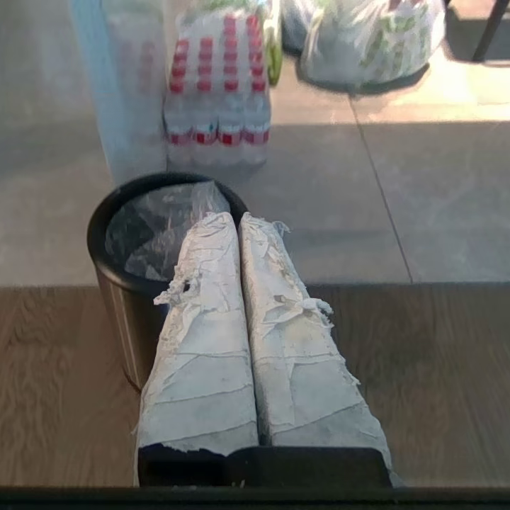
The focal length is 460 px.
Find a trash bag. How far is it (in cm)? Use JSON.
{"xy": [375, 37], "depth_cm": 124.7}
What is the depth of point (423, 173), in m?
1.120
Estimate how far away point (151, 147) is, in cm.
83.3
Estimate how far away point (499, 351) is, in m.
0.817
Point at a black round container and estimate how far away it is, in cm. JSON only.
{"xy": [129, 291], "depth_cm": 52.5}
